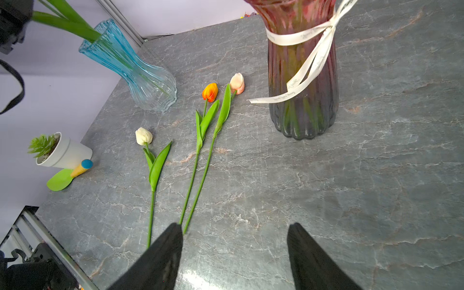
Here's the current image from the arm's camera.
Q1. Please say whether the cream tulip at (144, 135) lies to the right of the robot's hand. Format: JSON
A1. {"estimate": false}

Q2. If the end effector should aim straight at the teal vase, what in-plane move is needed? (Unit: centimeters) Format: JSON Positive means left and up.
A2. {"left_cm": 22.8, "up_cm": 6.8}

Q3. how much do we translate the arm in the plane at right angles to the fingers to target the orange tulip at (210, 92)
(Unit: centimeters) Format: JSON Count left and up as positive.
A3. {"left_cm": 5.5, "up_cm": 1.3}

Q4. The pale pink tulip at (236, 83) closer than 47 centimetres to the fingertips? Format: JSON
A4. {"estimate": true}

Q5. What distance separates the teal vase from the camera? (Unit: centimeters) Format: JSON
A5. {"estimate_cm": 35.6}

